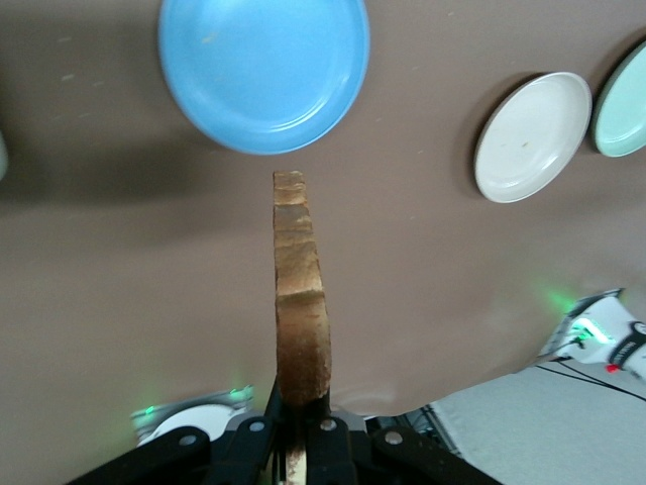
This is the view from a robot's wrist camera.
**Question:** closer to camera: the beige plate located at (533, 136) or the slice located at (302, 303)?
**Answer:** the slice

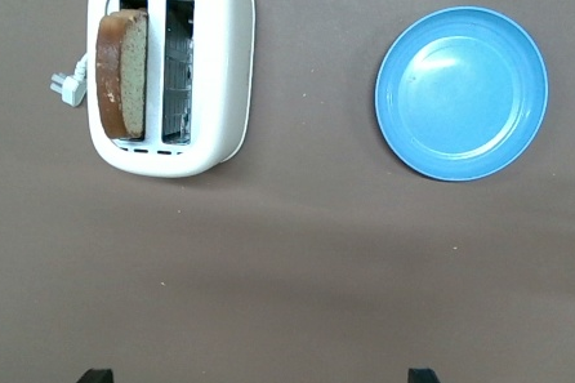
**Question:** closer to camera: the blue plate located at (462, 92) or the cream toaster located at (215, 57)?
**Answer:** the cream toaster

